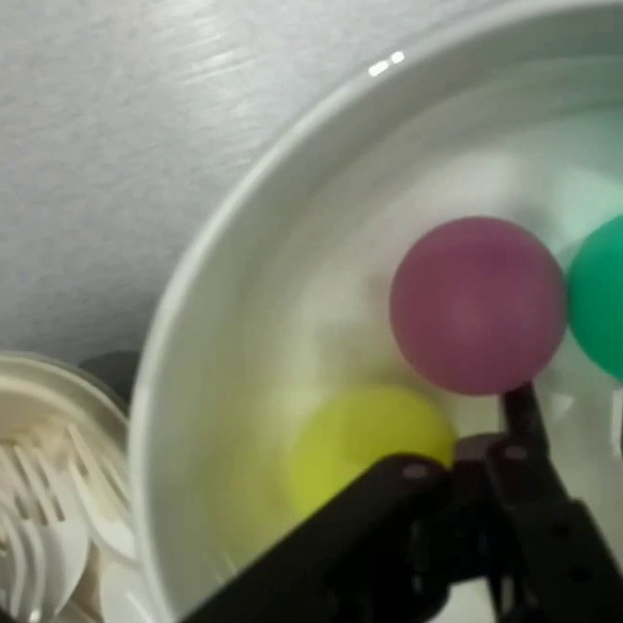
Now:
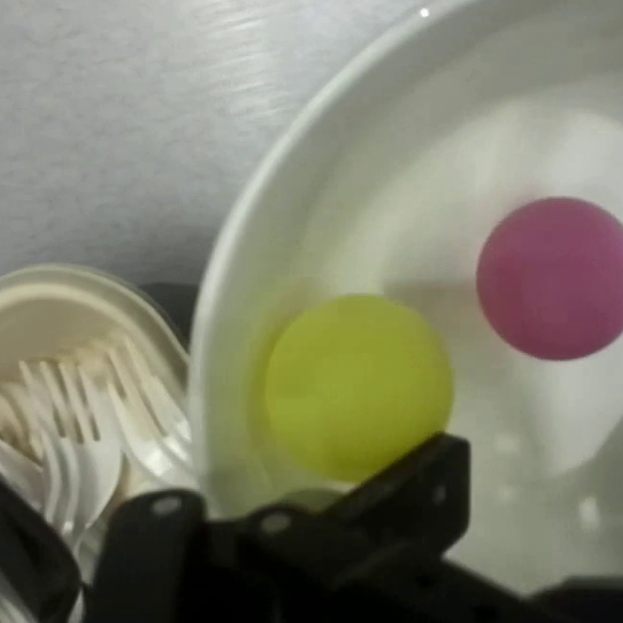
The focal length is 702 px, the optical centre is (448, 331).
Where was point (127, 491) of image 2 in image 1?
[96, 574]
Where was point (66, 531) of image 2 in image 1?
[33, 621]
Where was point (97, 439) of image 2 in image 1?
[61, 520]
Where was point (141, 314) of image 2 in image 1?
[86, 398]
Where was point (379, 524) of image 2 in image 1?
on the gripper
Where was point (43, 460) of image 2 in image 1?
[6, 545]
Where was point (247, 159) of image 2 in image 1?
[198, 220]
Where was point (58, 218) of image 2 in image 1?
[4, 293]
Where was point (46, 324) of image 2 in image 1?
out of view
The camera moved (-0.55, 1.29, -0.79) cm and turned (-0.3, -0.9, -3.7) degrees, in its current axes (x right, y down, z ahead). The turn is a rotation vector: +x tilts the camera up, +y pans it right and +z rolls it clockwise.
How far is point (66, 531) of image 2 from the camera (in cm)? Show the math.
Same point in image 1: (33, 621)
Lens distortion: small
Corrected for the turn = (33, 621) rotated by (0.3, 0.9, 3.7) degrees = (31, 587)
Shift in y = 587 - 531 = 56 px
Pixels from centre = 587 - 331 = 256 px
Depth = (focal length · move down - pixels from centre · move ahead) / shift = (702 · 1.29 - 256 · (-0.79)) / 56 = (905.58 - (-202.24)) / 56 = 1107.82 / 56 = 19.8 cm
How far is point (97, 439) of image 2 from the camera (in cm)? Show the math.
Same point in image 1: (61, 520)
Lens distortion: small
Corrected for the turn = (61, 520) rotated by (0.3, 0.9, 3.7) degrees = (65, 490)
Shift in y = 490 - 439 = 51 px
Pixels from centre = 490 - 331 = 159 px
Depth = (focal length · move down - pixels from centre · move ahead) / shift = (702 · 1.29 - 159 · (-0.79)) / 51 = (905.58 - (-125.61)) / 51 = 1031.19 / 51 = 20.2 cm
